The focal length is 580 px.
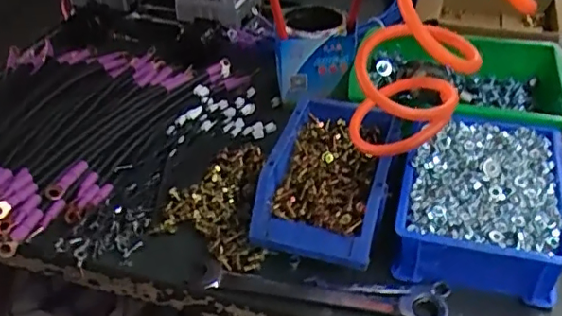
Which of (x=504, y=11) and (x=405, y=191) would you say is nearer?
(x=405, y=191)

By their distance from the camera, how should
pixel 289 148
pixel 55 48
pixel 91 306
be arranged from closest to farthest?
pixel 289 148, pixel 91 306, pixel 55 48

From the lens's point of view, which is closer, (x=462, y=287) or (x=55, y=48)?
(x=462, y=287)

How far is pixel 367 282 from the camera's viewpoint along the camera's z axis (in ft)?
1.741

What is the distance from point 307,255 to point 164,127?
27.1 cm

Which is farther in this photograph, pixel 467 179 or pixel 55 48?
pixel 55 48

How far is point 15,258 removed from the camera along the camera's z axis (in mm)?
567

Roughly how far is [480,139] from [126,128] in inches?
15.99

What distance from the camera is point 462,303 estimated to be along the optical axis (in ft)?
1.675

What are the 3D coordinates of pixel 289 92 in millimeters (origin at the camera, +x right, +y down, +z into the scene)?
(11, -82, 729)

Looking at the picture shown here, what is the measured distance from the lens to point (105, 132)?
0.694 meters

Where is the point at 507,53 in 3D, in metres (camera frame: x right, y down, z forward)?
(0.285, -0.132, 0.739)

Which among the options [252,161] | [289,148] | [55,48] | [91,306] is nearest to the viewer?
[289,148]

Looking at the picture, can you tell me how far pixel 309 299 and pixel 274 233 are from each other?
0.067m

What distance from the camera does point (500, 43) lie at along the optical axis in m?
0.730

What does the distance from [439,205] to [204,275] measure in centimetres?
22.3

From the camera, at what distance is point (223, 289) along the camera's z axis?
514 millimetres

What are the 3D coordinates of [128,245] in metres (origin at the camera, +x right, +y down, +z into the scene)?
(-0.151, 0.086, 0.565)

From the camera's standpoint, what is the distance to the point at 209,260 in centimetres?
55.2

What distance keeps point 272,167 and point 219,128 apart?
183 mm

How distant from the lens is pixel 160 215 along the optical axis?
1.950 ft

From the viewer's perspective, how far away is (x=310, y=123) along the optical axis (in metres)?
0.613

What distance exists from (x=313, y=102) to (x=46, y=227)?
305 mm
